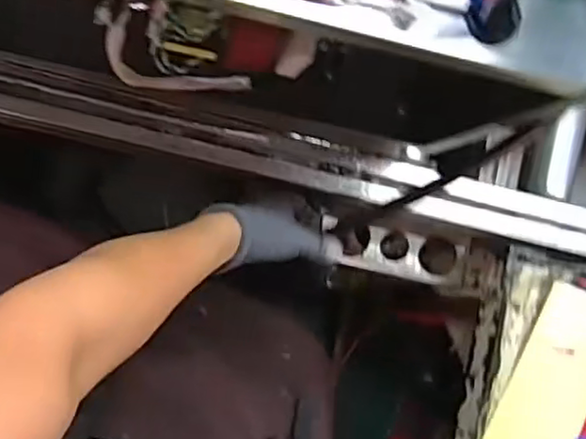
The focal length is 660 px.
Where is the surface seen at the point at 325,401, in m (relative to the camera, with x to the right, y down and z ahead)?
(0.029, 0.170, 0.605)

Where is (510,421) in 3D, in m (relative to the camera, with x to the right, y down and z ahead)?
(0.189, 0.179, 0.589)

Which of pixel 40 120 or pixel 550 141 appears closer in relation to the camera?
pixel 40 120

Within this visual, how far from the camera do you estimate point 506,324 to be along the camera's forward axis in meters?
0.60

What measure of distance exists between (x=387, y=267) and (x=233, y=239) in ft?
0.67

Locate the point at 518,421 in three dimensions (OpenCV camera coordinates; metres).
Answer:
(0.196, 0.179, 0.589)

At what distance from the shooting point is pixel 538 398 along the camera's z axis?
0.59m

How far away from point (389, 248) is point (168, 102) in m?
0.26

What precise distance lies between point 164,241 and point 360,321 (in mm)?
630

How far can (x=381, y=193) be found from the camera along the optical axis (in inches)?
22.56

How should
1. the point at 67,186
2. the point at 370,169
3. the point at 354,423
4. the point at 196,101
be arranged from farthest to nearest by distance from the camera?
the point at 67,186, the point at 354,423, the point at 370,169, the point at 196,101

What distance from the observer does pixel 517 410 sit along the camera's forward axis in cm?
59.0

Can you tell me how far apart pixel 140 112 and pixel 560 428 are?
0.46 metres

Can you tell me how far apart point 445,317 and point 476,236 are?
13.4 cm

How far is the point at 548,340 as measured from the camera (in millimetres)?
596

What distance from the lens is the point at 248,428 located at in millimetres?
470

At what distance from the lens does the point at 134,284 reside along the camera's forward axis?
377 millimetres

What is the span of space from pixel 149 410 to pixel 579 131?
18.94 inches

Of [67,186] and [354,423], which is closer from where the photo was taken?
[354,423]

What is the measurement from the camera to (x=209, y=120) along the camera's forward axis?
0.55 metres

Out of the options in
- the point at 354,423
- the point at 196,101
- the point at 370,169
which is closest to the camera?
the point at 196,101

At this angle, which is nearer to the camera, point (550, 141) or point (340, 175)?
point (340, 175)

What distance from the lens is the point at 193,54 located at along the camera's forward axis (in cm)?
45.2
